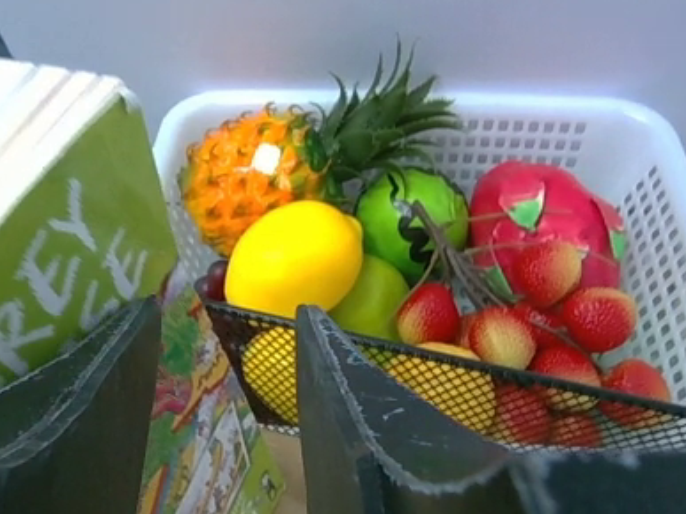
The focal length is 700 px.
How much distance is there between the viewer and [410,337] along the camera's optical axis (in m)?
0.410

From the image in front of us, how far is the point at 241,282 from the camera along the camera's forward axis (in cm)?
39.1

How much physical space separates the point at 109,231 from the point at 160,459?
0.070 m

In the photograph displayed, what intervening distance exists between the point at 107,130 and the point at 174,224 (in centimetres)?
34.8

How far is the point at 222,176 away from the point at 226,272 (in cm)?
6.2

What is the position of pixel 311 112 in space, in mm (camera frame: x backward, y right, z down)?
(-470, -22, -98)

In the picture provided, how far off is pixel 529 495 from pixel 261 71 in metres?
0.467

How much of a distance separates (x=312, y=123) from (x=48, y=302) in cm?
36.5

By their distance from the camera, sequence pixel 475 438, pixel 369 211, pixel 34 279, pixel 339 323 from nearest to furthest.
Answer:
pixel 475 438 → pixel 34 279 → pixel 339 323 → pixel 369 211

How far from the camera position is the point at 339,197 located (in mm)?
459

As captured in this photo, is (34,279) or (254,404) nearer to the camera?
(34,279)

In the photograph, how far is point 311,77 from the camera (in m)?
0.479

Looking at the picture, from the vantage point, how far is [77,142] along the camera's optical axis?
0.364ft

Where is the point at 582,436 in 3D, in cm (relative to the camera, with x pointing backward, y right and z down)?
(-40.2, 13.0, 9.8)

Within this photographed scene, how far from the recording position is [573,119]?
0.496 metres

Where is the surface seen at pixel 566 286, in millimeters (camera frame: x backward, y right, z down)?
(-404, 122, 16)

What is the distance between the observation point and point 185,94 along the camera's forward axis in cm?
49.5

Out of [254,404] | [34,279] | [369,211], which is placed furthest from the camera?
[369,211]

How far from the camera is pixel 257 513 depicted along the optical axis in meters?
0.249

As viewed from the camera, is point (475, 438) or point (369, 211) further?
point (369, 211)

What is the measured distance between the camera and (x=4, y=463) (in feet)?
0.203

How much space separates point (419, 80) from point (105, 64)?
8.62 inches

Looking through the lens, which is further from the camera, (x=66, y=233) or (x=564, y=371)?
(x=564, y=371)
